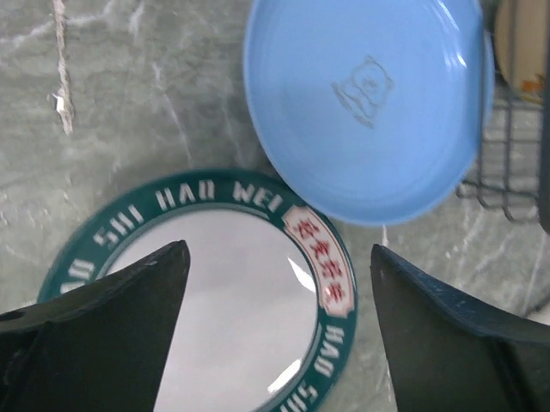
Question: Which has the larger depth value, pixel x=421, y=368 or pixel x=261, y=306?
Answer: pixel x=261, y=306

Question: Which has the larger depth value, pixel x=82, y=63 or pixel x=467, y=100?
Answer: pixel x=467, y=100

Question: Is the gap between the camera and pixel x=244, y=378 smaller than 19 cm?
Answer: no

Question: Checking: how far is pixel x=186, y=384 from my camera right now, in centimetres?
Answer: 24.7 cm

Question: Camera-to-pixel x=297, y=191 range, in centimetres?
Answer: 23.0 cm

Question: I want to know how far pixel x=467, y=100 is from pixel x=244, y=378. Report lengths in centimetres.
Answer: 26.6 cm

